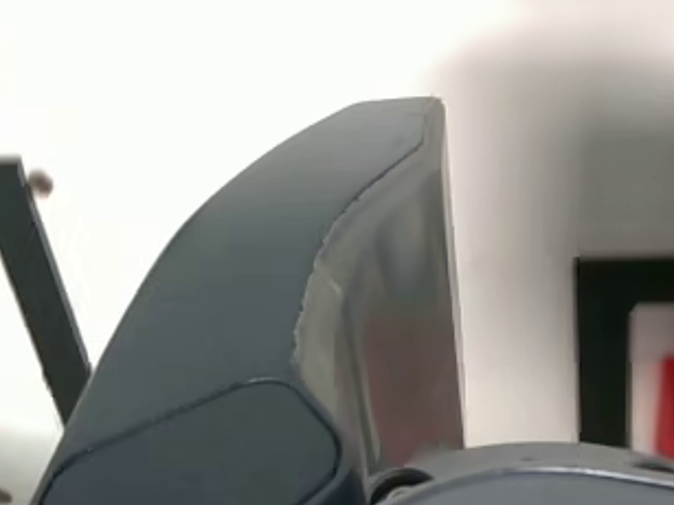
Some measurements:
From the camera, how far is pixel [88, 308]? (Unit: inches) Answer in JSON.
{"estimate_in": 12.1}

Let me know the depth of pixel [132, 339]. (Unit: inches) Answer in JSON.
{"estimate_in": 3.4}

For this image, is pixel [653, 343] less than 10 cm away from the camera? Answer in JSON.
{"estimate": false}

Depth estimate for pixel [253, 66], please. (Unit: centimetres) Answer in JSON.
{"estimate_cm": 24.8}

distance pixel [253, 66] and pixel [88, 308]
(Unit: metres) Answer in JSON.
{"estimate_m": 0.111}

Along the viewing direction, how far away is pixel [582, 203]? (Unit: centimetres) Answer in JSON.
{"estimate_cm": 24.6}

